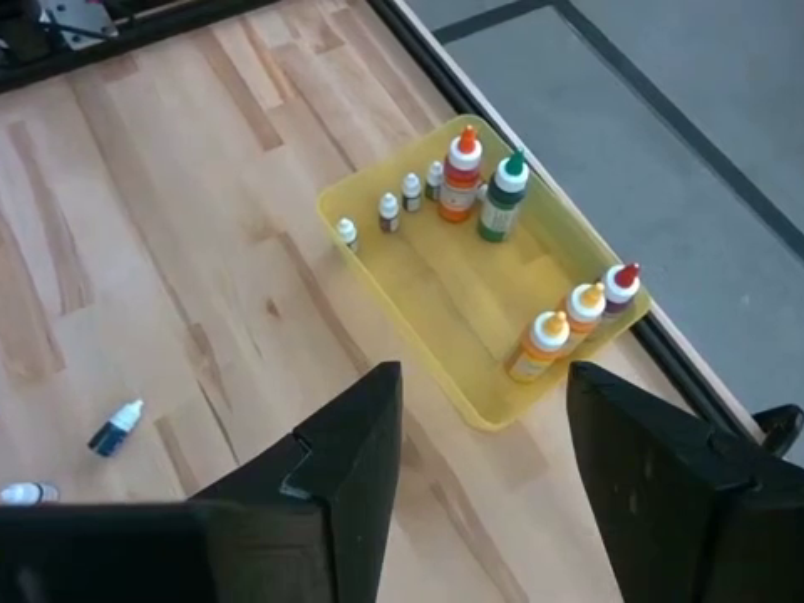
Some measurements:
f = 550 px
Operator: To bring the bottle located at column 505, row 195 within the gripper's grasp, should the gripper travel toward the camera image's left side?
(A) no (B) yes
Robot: (A) no
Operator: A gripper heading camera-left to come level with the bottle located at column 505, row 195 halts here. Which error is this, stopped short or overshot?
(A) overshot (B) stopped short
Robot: (A) overshot
